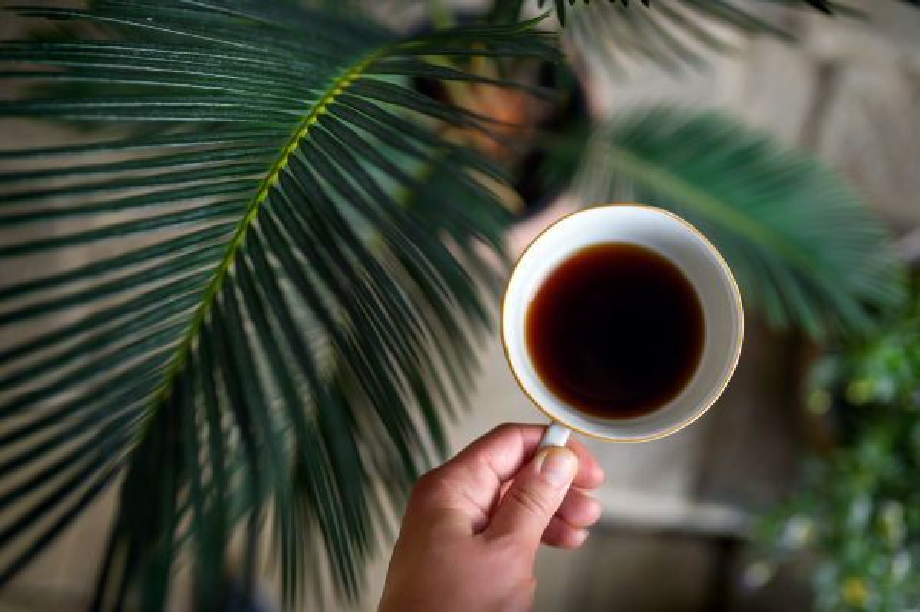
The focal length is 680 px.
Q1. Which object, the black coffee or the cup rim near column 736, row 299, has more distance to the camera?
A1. black coffee

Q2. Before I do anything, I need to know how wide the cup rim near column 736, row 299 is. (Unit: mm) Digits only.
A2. 81

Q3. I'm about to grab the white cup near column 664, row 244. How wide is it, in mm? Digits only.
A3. 85

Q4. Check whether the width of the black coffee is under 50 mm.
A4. No.

